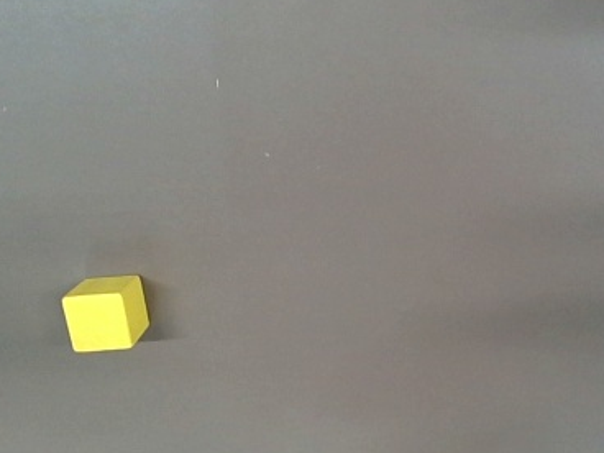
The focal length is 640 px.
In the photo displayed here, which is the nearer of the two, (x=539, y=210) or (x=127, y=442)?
(x=539, y=210)

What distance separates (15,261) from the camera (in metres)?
0.573

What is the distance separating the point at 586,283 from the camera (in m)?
0.534

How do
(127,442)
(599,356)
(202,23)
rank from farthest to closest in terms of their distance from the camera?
(127,442) > (599,356) > (202,23)

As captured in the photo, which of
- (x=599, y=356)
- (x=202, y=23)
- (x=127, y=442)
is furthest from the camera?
(x=127, y=442)

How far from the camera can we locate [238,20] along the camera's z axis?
0.511m

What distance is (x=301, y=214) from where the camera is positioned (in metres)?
0.542

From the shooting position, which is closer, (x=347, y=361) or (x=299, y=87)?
(x=299, y=87)

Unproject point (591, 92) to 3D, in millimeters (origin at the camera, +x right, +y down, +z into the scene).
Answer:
(234, -109, 498)

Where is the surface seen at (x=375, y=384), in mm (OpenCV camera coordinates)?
(67, 146, 573)

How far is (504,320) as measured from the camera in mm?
548

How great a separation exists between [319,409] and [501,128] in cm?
29.9

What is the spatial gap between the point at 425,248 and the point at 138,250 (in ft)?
0.808

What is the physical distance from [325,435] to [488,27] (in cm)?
38.7

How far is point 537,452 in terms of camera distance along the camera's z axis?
57.6cm

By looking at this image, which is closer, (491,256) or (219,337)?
(491,256)

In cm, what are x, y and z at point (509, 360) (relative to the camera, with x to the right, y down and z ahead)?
(18.9, 12.2, 55.6)

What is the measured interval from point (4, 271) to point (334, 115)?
316 millimetres

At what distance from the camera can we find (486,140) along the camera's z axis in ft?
1.688

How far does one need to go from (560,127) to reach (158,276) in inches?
14.28

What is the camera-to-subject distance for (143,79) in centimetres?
52.8

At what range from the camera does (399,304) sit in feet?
1.815

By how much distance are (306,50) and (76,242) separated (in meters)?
0.253
